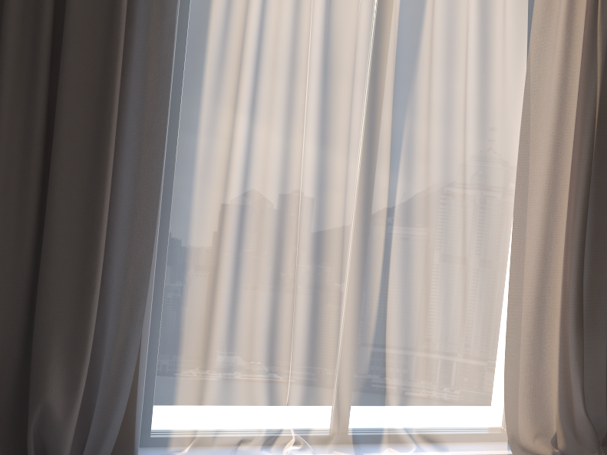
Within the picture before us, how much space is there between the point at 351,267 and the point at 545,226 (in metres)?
0.88

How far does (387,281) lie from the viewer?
9.22ft

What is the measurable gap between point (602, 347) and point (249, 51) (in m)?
1.96

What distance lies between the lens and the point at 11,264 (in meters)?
2.40

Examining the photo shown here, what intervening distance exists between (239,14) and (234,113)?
360 millimetres

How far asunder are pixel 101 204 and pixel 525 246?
1714 mm

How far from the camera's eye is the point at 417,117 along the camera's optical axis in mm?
2727

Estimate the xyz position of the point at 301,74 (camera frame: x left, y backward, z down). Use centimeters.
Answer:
(1, -260, -58)

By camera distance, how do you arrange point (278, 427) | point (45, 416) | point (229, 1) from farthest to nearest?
point (278, 427)
point (229, 1)
point (45, 416)

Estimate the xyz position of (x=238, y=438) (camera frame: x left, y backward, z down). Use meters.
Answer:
(0.26, -2.76, 0.84)

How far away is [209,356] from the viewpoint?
272 cm

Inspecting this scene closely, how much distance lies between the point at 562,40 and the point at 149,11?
1701 millimetres

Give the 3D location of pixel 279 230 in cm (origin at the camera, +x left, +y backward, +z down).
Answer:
(9, -267, 1)

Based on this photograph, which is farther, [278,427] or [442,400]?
[442,400]

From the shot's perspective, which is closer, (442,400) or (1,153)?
(1,153)

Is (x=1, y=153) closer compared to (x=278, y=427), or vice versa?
(x=1, y=153)

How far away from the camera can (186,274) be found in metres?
2.62

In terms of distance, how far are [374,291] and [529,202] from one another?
0.80 metres

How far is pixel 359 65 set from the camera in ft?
8.97

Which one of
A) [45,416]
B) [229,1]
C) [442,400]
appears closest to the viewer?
[45,416]

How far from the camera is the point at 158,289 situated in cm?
263

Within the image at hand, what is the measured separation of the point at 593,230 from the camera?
2.87m

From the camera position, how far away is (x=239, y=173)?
2.68 metres
